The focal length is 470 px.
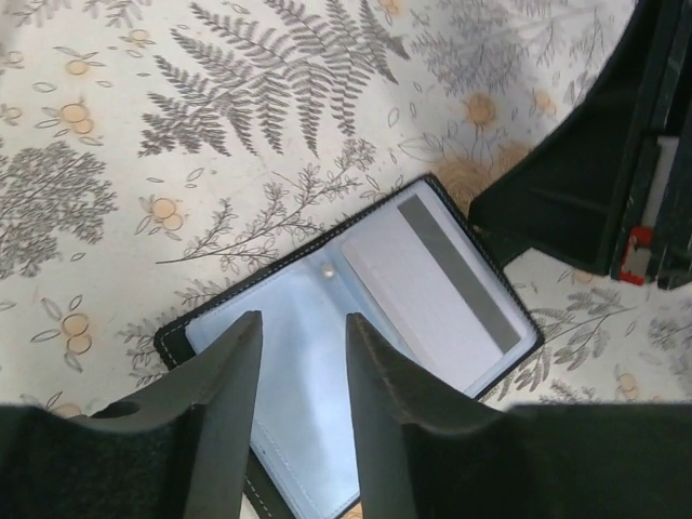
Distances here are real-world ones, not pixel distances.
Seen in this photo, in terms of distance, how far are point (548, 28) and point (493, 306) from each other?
0.643 feet

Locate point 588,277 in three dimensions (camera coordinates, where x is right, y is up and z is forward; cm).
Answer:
(13.1, -1.0, 26.2)

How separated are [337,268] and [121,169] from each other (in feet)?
0.35

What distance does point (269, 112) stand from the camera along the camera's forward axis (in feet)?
0.75

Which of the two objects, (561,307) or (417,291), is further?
(561,307)

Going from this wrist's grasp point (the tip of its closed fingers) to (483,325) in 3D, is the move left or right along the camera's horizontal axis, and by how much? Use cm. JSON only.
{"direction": "right", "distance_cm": 7.7}

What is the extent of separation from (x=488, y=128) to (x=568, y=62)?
0.08 meters

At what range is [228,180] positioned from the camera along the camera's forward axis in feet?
0.70

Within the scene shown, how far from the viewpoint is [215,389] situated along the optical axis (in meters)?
0.08

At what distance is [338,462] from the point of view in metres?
0.19

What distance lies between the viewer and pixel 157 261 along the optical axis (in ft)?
0.64

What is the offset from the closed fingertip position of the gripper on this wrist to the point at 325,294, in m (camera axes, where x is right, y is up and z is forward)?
(0.004, 0.005, 0.056)

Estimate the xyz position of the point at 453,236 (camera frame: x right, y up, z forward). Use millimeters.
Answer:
(51, 11, 228)

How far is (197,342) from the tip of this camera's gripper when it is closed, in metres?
0.06

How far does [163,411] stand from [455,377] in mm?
163

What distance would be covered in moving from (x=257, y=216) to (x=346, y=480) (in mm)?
120

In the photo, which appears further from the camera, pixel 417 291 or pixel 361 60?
pixel 361 60

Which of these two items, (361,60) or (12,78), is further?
(361,60)

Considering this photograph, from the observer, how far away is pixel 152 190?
20.2cm

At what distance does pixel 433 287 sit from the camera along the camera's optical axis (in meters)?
0.22

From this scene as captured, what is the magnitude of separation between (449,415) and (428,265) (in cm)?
15.2

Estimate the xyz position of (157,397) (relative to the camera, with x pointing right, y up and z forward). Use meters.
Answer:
(-0.033, -0.024, 0.078)

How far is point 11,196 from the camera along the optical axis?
0.602 feet

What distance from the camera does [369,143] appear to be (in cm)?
24.2

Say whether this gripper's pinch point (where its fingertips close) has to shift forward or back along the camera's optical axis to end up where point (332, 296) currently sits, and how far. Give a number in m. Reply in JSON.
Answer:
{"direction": "forward", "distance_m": 0.057}
